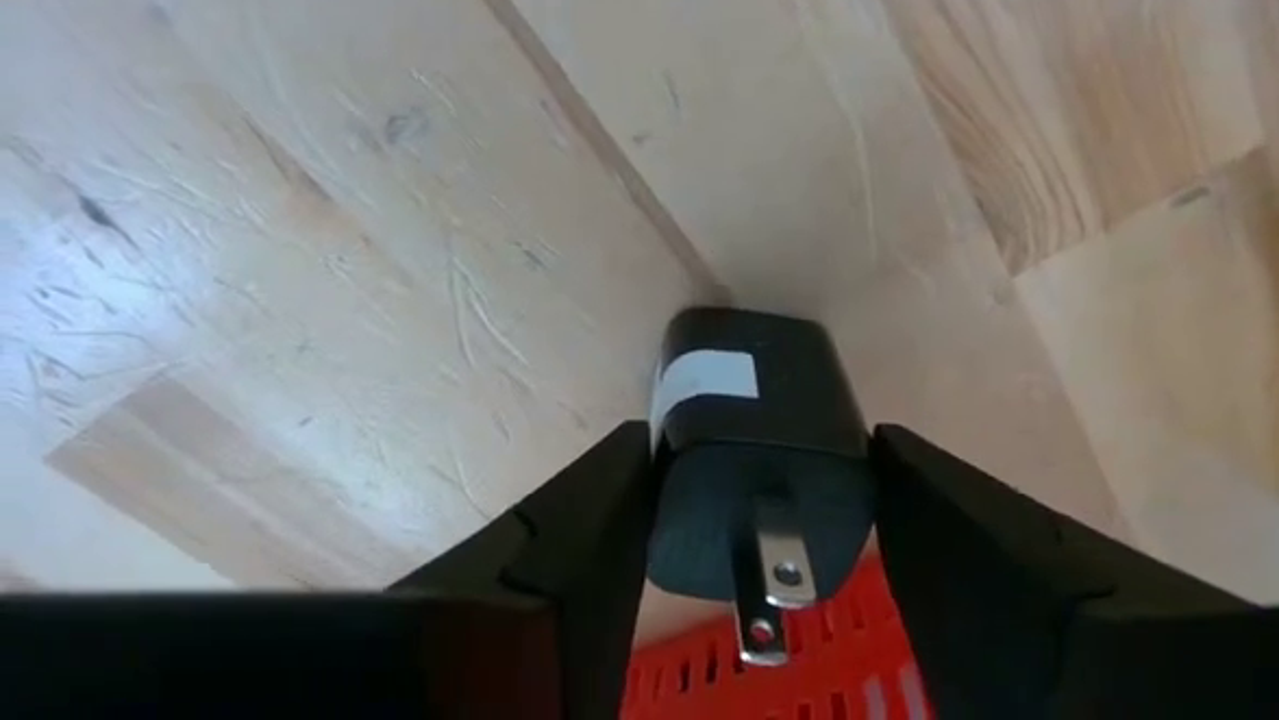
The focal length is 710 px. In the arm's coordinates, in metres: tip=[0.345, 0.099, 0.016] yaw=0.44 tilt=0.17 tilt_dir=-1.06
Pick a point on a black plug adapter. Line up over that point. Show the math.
Black plug adapter: pixel (749, 427)
Going straight down, the gripper lands at: (765, 452)
Gap right in the image ≈ -0.003 m
Gap up in the image ≈ 0.012 m
Image right, in the arm's axes = (cos(yaw), sin(yaw)) = (cos(0.44), sin(0.44)) = (0.905, 0.426)
Image up, in the arm's axes = (-sin(yaw), cos(yaw)) = (-0.426, 0.905)
Move = gap right × image right + gap up × image up = -0.003 × (0.905, 0.426) + 0.012 × (-0.426, 0.905) = (-0.008, 0.010) m
Target = tip + move = (0.345, 0.099) + (-0.008, 0.010) = (0.337, 0.109) m
Length of the move = √((-0.008)² + 0.010²) = 0.013 m
Lined up to begin with (within 0.02 m)? 0.013 < 0.02, so yes
